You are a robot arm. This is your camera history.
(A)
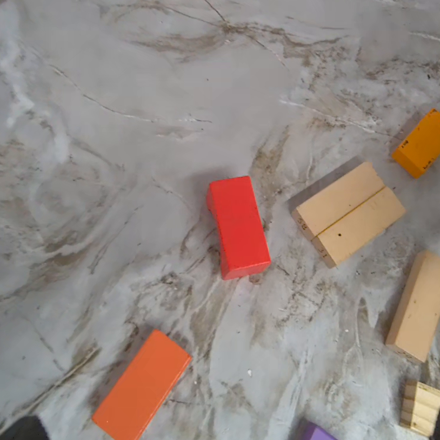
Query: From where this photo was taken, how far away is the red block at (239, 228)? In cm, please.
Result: 26.8 cm.
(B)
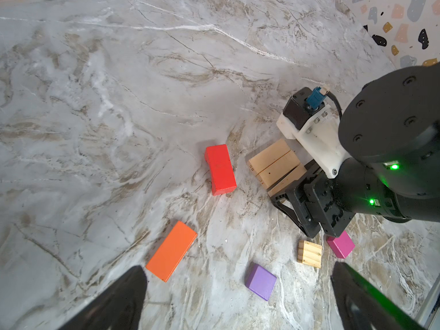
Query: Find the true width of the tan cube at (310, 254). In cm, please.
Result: 3.5 cm.
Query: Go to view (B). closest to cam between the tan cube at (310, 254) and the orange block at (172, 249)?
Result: The orange block.
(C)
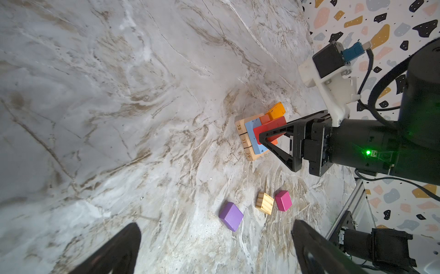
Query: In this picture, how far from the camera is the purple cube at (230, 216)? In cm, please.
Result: 24.6 cm.
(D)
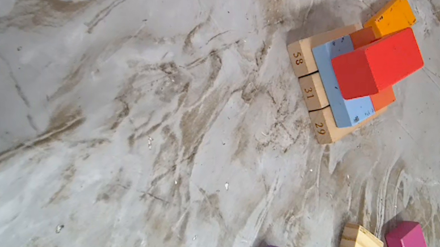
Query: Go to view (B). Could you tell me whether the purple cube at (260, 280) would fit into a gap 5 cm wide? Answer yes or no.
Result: Yes.
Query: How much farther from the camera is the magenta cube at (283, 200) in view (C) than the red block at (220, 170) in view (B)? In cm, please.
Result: 5.9 cm.
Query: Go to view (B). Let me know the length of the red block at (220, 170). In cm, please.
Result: 6.4 cm.
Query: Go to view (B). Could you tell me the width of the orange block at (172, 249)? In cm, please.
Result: 3.0 cm.
